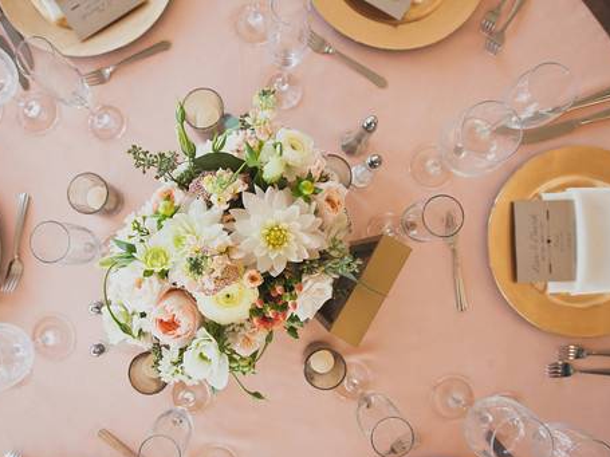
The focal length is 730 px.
**Question:** Could you figure out which of the clear stemmed glassware located at (469, 145) and the point at (205, 193) is farther away?
**Answer:** The clear stemmed glassware located at (469, 145)

**Question:** So how far away from us is the silver fork located at (16, 260) in this picture? (in mm)
**Answer:** Roughly 1237 mm

**Question:** i need the depth for the silver knife located at (578, 122)
(in mm)
**Answer:** Roughly 1200 mm

**Question:** Let me know the depth of the white folded napkin located at (607, 240). (in mm)
**Answer:** Roughly 1152 mm

**Question:** Which has the larger distance to the camera, the point at (220, 278) or the point at (609, 103)?
**Answer:** The point at (609, 103)

**Question:** How far from the camera would you say the point at (593, 271) is? (in mm)
**Answer:** Roughly 1149 mm

